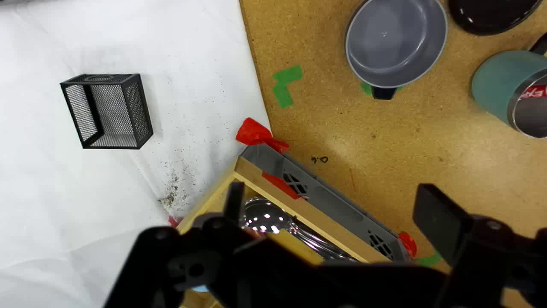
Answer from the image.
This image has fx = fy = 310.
depth at point (403, 239) (centimeters): 63.1
camera range to the shiny metallic spoon @ (265, 216) (centimeters): 42.9
measured distance point (190, 69) to the shiny metallic spoon @ (265, 216) (centimeters): 26.1
point (80, 157) z-depth (centimeters): 59.2
depth of point (108, 207) (centimeters): 64.3
